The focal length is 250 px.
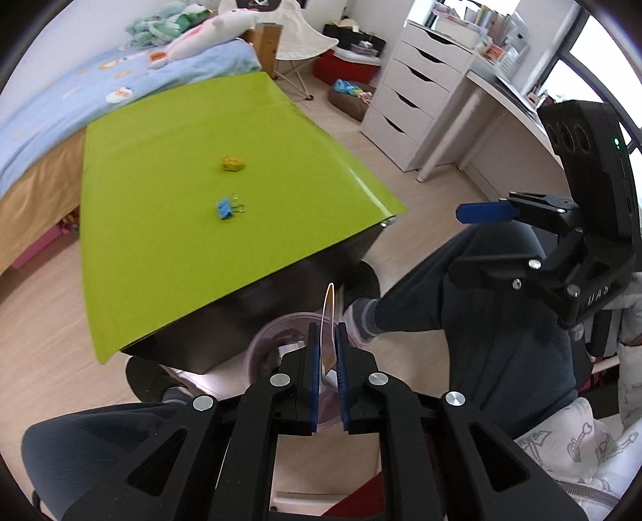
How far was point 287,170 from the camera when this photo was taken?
0.341 metres

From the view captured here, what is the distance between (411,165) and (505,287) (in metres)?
1.123

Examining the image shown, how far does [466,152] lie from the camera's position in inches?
46.70

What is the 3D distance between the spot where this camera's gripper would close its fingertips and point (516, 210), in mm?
176

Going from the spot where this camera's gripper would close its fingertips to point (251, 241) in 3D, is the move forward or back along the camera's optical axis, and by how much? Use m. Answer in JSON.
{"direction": "forward", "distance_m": 0.142}

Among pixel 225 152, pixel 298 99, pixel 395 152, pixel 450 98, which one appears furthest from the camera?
pixel 298 99

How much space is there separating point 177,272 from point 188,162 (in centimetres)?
18.7

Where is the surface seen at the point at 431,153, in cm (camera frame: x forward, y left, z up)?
(101.7, -52.2, 57.1)

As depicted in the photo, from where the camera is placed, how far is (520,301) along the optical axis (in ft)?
0.634

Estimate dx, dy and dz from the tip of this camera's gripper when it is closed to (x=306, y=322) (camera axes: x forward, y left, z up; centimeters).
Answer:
(32.4, 3.2, -6.0)

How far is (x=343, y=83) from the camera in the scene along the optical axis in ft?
3.877

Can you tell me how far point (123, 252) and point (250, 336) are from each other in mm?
309

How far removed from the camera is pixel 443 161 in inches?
46.88

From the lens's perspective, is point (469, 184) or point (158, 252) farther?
point (469, 184)

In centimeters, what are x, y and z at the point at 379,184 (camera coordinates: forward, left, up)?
(38.8, -9.3, 14.5)

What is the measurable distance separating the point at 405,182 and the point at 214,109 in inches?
35.10

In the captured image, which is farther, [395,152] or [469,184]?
[469,184]

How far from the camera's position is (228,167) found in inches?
12.22

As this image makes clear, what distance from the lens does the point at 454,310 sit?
11.48 inches

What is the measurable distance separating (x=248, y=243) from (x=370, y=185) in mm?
220

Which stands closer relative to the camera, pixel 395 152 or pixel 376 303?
pixel 376 303

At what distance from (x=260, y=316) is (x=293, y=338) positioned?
17.8 centimetres

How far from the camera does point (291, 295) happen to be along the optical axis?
0.392m

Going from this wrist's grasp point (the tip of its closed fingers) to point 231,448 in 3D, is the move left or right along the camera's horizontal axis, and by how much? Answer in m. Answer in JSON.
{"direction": "left", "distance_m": 0.023}

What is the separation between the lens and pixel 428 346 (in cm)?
70.0

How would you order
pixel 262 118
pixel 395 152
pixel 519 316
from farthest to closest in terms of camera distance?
pixel 395 152, pixel 262 118, pixel 519 316

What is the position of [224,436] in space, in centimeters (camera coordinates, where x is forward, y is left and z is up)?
(6.1, 3.2, -5.2)
